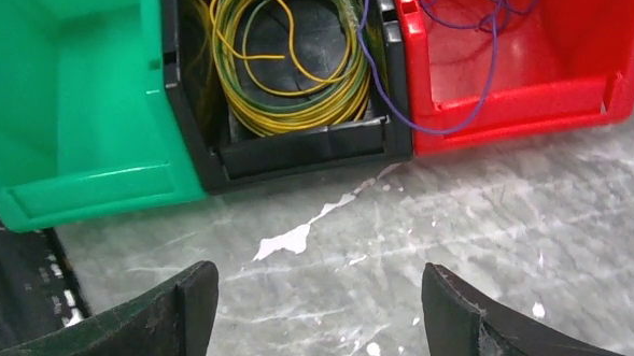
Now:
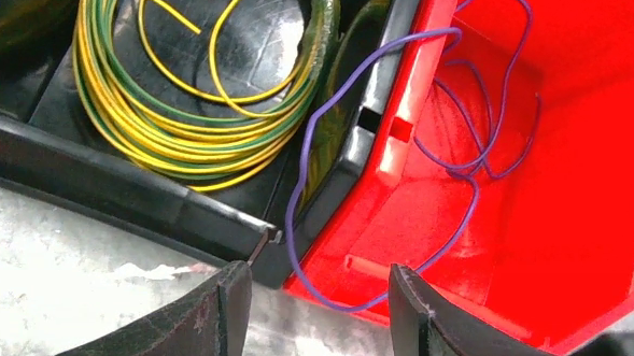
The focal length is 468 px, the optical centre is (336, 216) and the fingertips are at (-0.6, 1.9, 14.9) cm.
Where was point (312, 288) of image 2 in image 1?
[426, 129]
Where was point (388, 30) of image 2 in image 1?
out of view
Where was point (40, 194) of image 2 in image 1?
[259, 176]
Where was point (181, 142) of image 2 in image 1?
[312, 119]
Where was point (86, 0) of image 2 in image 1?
[224, 81]
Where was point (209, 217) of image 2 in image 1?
[346, 134]
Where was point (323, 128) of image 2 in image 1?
[366, 38]
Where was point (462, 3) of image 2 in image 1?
out of view
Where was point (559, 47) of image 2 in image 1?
out of view
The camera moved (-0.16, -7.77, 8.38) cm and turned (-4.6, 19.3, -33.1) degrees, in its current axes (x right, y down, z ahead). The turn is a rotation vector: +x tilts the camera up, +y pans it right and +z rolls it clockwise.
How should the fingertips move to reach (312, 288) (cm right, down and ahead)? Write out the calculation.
Same point in image 1: (426, 129)
Lens distortion: small
Without the rotation = (426, 129) rotated by (4.6, -19.3, 33.1) degrees = (319, 113)
Shift in y = 113 - 288 = -175 px
Pixels from centre = 113 - 216 = -103 px
Depth = (focal length · move down - pixels from centre · move ahead) / shift = (468 · (-7.77) - (-103) · 8.38) / (-175) = (-3636.36 - (-863.14)) / (-175) = -2773.22 / (-175) = 15.8 cm
Right of the camera = (x - centre x) · depth / focal length = (312 - 336) · 15.8 / 468 = -0.8 cm
Down from the camera = (y - centre y) · depth / focal length = (288 - 216) · 15.8 / 468 = 2.4 cm
Offset = (right, down, depth) - fingertips = (-0.8, 2.4, 15.8) - (-0.6, 1.9, 14.9) = (-0.2, 0.5, 0.9) cm
Between the fingers? maybe
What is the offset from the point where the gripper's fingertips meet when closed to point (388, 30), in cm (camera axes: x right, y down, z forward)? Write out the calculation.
Same point in image 1: out of view, so can't triangulate
Depth by eye ≈ 14.8 cm
Right of the camera = (x - centre x) · depth / focal length = (388 - 336) · 14.8 / 468 = 1.6 cm
Down from the camera = (y - centre y) · depth / focal length = (30 - 216) · 14.8 / 468 = -5.9 cm
Offset = (right, down, depth) - fingertips = (1.6, -5.9, 14.8) - (-0.6, 1.9, 14.9) = (2.2, -7.8, -0.1) cm
Between the fingers? no
